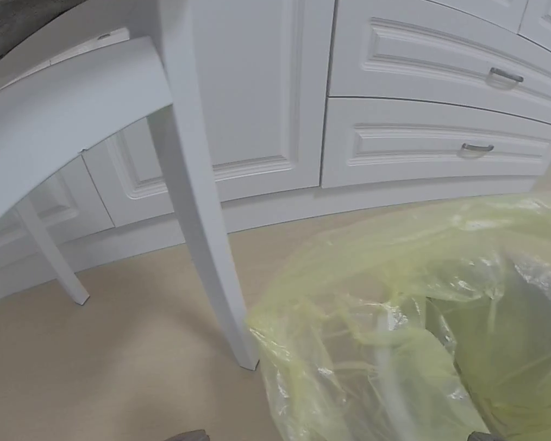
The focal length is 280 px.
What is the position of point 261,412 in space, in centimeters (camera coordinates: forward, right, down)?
(31.7, -2.8, 24.7)

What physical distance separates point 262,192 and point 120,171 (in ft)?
0.83

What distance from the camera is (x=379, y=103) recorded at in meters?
0.50

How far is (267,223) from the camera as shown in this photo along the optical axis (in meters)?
0.62

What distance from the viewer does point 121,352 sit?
409 mm

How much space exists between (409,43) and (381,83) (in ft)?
0.28

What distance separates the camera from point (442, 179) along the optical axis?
64.6 cm

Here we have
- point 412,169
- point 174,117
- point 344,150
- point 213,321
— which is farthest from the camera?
point 412,169

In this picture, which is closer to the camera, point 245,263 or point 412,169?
point 245,263

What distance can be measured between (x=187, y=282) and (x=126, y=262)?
162 mm

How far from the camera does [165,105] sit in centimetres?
15.3

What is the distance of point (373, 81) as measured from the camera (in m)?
0.47

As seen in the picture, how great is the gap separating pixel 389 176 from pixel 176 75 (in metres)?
0.54

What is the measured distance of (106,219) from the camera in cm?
50.7

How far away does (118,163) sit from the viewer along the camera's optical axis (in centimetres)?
45.9

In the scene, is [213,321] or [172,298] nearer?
[213,321]

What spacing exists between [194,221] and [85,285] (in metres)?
0.48

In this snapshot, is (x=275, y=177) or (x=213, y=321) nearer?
(x=213, y=321)

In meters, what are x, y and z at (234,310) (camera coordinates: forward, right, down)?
(0.282, -0.044, 0.090)

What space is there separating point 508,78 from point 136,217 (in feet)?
2.66

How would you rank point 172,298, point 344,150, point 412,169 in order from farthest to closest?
point 412,169
point 344,150
point 172,298

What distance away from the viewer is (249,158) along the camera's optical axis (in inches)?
20.30

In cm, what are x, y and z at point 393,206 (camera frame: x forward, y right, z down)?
(66.8, 28.7, -4.4)
